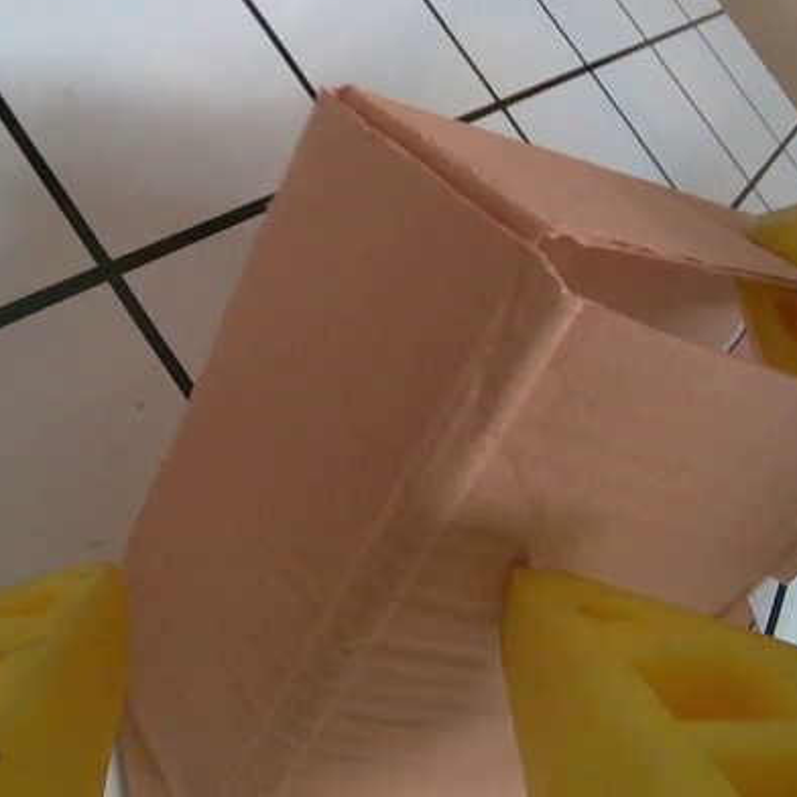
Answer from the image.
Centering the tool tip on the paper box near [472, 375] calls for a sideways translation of 0.015 metres to the right.
